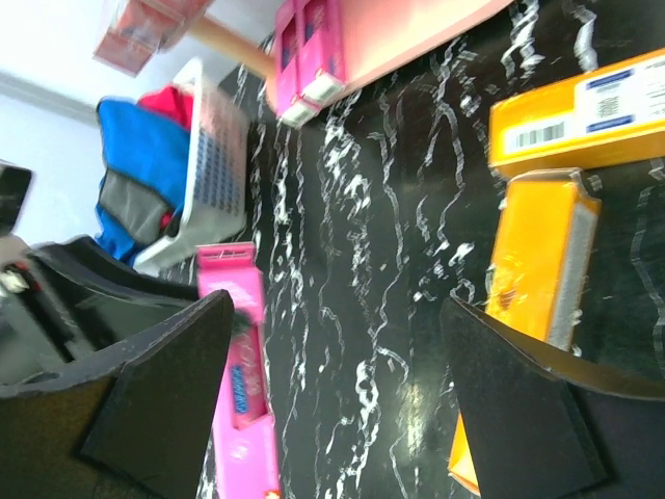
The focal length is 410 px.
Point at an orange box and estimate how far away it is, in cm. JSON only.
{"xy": [599, 119], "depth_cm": 23.3}
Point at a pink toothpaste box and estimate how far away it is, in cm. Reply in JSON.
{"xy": [243, 423], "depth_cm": 26.1}
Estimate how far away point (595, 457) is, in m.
0.059
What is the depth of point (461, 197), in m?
0.336
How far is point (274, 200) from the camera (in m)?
0.539
